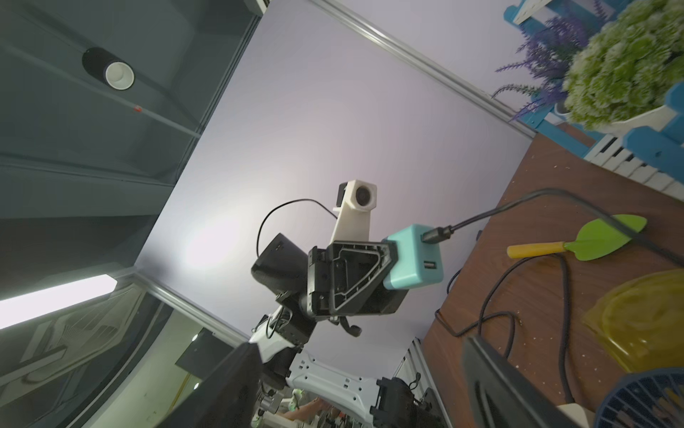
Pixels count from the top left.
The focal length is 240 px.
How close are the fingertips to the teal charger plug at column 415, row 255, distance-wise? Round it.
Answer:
About 9 cm straight-line.
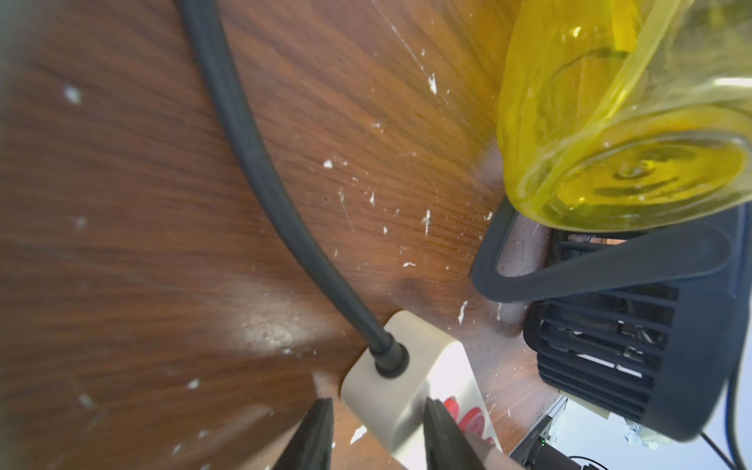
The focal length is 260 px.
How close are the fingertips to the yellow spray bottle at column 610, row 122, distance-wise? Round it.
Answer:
About 11 cm straight-line.
